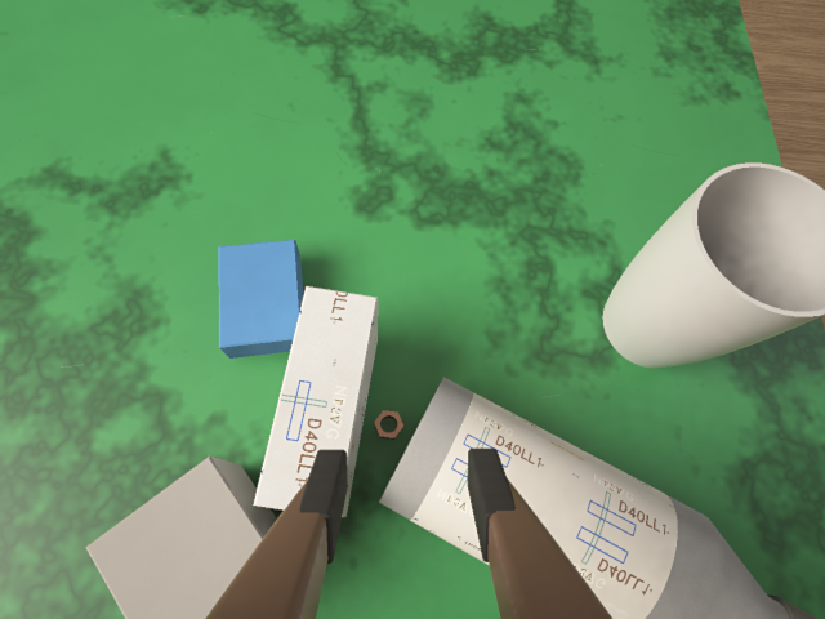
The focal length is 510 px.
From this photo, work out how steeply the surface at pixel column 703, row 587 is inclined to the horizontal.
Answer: 2°
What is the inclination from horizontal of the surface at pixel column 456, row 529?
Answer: 57°
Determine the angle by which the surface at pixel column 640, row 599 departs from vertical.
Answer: 60°
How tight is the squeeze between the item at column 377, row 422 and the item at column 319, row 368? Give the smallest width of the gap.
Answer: 6 millimeters
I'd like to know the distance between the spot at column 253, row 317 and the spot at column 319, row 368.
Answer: 66 millimeters
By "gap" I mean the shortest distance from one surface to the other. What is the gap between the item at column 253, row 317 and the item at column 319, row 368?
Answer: 4 millimeters
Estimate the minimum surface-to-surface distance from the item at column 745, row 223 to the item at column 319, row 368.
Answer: 120 millimeters
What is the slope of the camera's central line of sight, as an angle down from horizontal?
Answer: 68°
